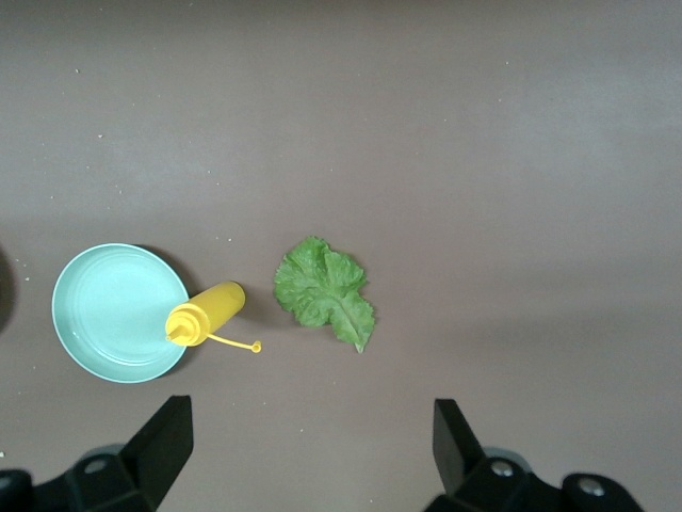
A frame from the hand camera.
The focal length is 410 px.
Query: If a vertical line is drawn on the image halfway between the yellow squeeze bottle at column 193, row 322 and the leaf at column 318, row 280, is the yellow squeeze bottle at column 193, row 322 to its left or right?
Result: left
Query: If a laser dot intended for the leaf fell on the yellow squeeze bottle at column 193, row 322, would the dot be off to the right or left of where it should be?
Result: left
